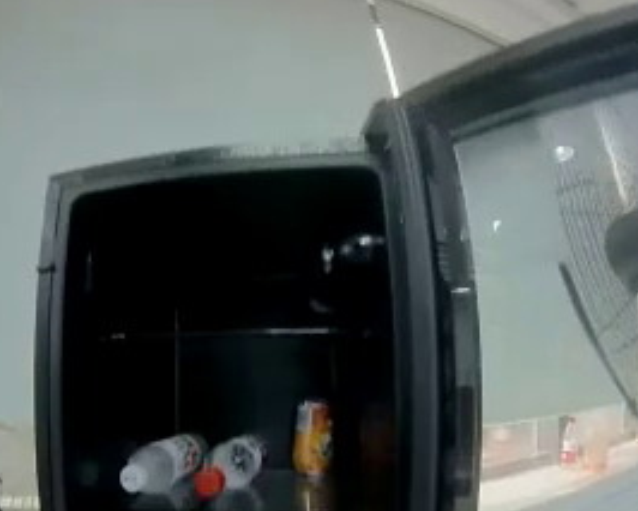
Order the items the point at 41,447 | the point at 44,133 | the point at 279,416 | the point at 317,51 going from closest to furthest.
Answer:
1. the point at 41,447
2. the point at 279,416
3. the point at 44,133
4. the point at 317,51

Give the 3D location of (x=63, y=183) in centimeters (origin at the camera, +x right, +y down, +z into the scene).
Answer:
(-27.1, -9.5, 34.9)

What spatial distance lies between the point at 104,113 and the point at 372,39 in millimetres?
1043

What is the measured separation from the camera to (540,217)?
267 millimetres

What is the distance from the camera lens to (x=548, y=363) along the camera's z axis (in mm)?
246

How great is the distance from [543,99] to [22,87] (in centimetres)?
137.6

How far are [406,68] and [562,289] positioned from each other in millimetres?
1431

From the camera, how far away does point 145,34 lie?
3.793ft

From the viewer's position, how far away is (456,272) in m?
0.265

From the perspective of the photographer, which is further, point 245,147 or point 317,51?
point 317,51

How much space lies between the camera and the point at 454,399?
234mm

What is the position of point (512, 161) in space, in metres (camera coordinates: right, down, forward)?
(0.149, -0.077, 0.285)

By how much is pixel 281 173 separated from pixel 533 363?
0.924 ft

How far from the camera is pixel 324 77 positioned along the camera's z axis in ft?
4.259

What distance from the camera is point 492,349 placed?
0.262 metres

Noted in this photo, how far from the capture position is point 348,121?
1.259m

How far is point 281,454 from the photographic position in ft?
1.756

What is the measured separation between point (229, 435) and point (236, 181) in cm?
40.5

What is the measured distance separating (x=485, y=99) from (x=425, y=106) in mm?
49

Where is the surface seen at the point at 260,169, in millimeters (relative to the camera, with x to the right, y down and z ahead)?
(-56, -87, 370)

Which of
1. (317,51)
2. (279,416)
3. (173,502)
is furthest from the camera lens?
(317,51)

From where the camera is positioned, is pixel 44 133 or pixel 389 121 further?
pixel 44 133
